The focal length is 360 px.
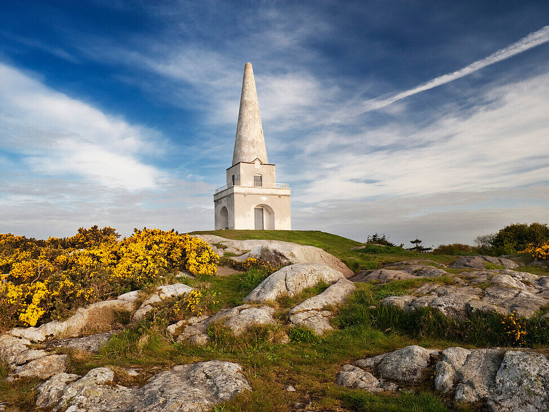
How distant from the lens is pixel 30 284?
371 inches

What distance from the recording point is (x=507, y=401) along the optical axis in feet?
16.8

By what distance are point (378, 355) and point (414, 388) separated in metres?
1.23

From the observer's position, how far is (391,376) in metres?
6.08

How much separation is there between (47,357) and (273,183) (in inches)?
1329

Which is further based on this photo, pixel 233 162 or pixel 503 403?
pixel 233 162

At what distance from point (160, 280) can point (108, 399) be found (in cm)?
631

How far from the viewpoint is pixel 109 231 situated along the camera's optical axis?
56.3ft

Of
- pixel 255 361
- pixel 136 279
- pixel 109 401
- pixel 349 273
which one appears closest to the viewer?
pixel 109 401

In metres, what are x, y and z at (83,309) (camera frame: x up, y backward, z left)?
(-2.69, -9.18, 4.97)

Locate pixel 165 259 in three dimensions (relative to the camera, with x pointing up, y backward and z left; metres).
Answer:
(-1.98, -13.12, 4.04)

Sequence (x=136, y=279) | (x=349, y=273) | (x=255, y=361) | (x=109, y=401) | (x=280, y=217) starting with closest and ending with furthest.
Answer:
1. (x=109, y=401)
2. (x=255, y=361)
3. (x=136, y=279)
4. (x=349, y=273)
5. (x=280, y=217)

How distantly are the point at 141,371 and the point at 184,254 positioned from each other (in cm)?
774

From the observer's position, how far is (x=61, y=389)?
17.8ft

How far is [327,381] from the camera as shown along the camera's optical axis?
614 cm

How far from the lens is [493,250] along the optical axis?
80.1 feet

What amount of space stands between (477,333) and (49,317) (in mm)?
9987

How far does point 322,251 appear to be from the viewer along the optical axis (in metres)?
15.5

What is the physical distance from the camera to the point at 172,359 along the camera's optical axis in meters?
7.00

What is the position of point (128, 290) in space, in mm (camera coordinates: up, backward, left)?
(-2529, -10661, 4389)

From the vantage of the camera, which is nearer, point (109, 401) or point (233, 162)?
point (109, 401)

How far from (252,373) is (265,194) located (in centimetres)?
3261
